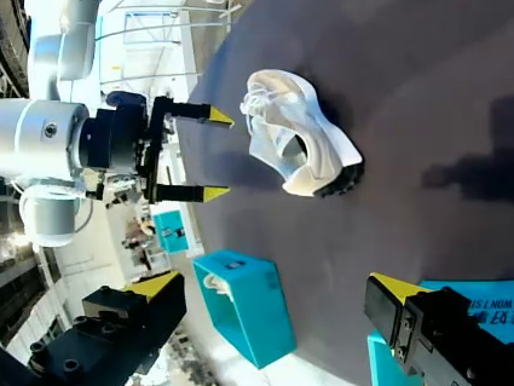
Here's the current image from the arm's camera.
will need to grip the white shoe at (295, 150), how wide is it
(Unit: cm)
12.3 cm.
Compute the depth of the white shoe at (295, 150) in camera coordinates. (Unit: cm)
43.3 cm.
